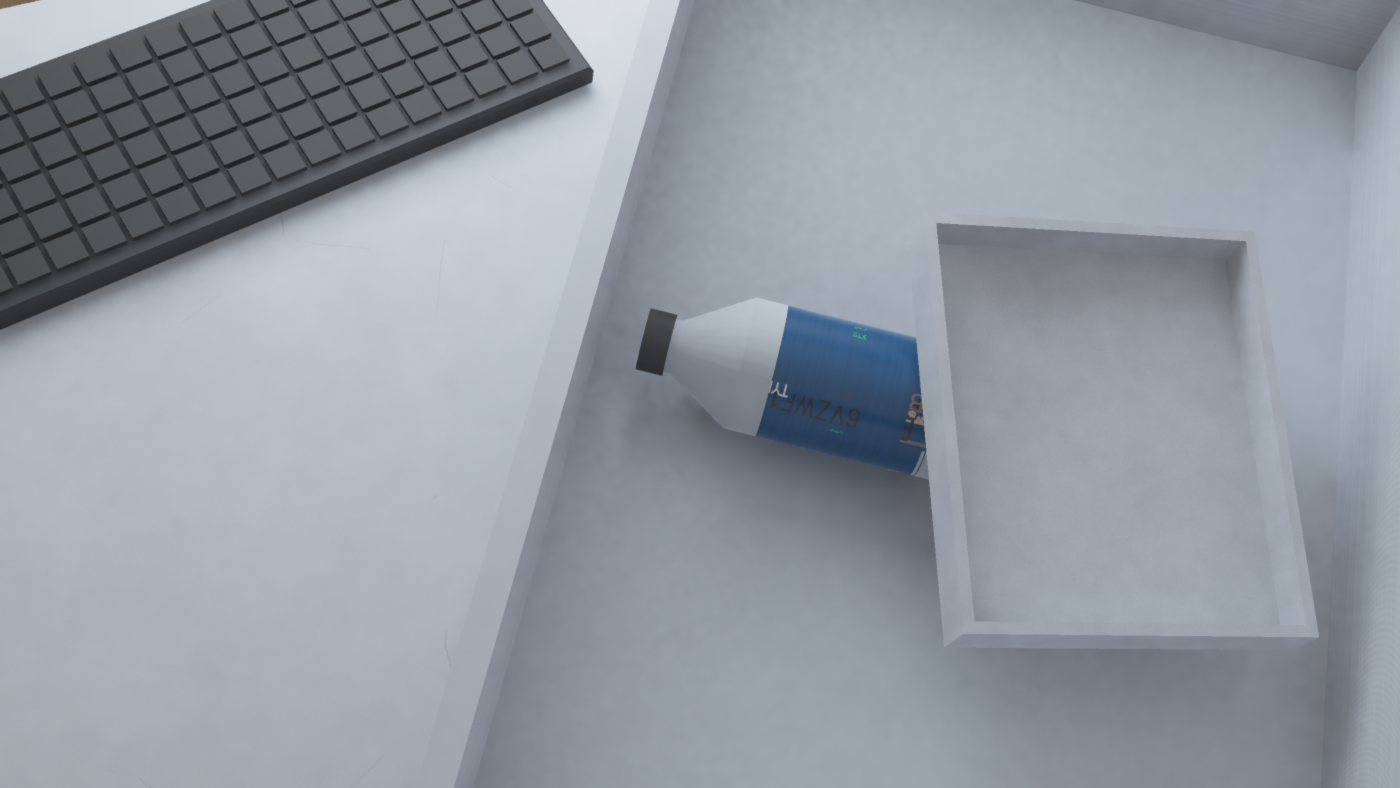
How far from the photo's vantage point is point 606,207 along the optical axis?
2.835 ft

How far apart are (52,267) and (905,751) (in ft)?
1.51

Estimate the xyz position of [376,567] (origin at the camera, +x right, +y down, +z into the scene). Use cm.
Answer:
(-14.7, 7.9, 89.6)

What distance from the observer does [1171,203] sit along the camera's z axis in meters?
1.05

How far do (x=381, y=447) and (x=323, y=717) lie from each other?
13.5 centimetres

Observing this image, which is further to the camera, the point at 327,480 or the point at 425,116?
the point at 425,116

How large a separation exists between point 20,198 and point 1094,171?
0.55m

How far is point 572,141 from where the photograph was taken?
102.8 cm

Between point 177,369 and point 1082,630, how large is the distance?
0.44 meters

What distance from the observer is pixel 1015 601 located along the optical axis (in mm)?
869

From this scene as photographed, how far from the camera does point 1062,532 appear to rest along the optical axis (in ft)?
2.91

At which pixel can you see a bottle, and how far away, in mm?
(798, 379), 902 mm

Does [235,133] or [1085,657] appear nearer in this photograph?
[1085,657]

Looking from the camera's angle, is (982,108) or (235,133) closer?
(235,133)

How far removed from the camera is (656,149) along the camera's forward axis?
1.03 metres

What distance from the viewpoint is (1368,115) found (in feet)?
3.53

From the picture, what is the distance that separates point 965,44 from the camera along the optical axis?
42.94 inches

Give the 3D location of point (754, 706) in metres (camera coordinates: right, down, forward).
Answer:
(0.024, 0.140, 0.883)
